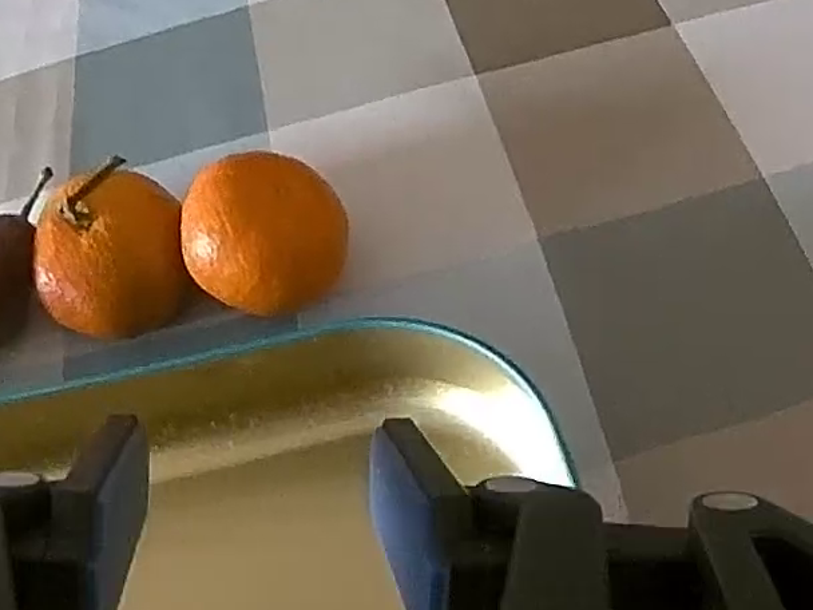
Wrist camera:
Once the photo is flipped left to right, which side of the frame holds the gold tray near (261, 601), left or right?

right

For someone looking through this camera's viewfinder, is the small orange near (261, 214) on their left or right?

left

